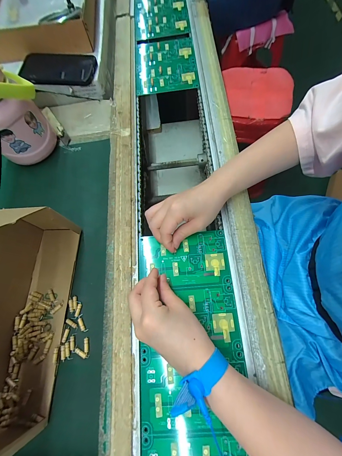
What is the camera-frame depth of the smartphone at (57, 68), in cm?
41.6
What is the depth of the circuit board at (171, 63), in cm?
47.5
